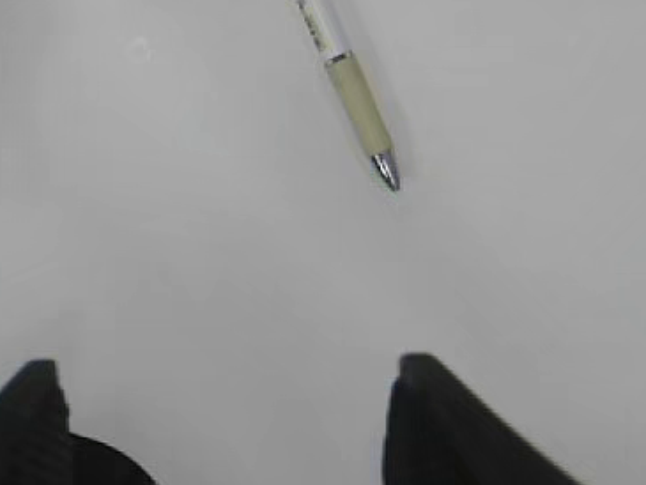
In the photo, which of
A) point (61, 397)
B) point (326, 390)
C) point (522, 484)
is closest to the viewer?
point (522, 484)

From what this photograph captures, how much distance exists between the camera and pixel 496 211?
340 millimetres

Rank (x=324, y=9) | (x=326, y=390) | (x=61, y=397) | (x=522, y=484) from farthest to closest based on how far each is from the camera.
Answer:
(x=326, y=390)
(x=324, y=9)
(x=61, y=397)
(x=522, y=484)

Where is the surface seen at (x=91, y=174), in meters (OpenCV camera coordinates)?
(-0.091, -0.027, 0.336)

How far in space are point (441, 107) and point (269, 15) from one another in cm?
7.4

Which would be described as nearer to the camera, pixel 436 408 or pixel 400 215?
pixel 436 408

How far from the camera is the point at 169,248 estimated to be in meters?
0.339

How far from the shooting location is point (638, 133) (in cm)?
33.7

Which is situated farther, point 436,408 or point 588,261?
point 588,261

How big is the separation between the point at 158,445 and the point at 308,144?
13.4 centimetres

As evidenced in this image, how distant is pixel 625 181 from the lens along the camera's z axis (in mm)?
339

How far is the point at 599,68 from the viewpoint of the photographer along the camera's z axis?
33.4 centimetres

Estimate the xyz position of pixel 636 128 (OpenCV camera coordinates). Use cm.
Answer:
(11.5, -4.3, 33.7)

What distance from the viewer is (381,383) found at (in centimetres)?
34.7

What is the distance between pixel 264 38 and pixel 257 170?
2.02 inches

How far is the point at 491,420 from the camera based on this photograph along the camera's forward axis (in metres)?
0.102

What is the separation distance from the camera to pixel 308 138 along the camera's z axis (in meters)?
0.335

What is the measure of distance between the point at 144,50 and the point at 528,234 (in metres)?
0.163

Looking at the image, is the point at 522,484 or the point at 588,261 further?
the point at 588,261

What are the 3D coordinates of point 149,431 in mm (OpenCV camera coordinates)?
(-70, 76, 348)

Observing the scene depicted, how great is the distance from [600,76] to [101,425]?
23.5 cm

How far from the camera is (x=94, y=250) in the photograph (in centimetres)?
33.9

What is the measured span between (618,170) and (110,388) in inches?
8.38
